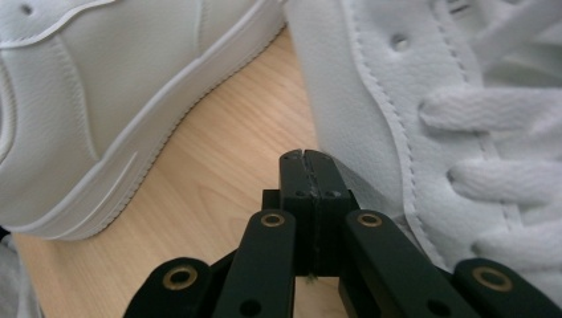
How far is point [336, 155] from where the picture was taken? 4.6 in
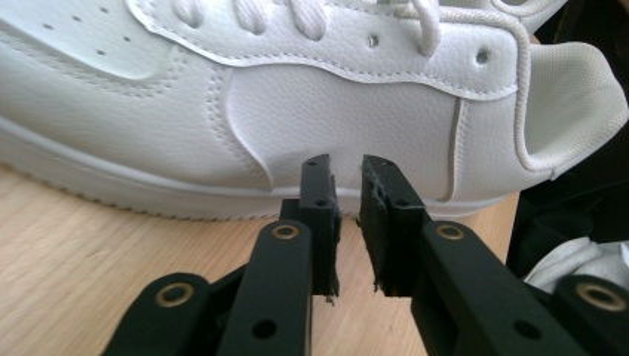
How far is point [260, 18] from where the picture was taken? 3.1 in
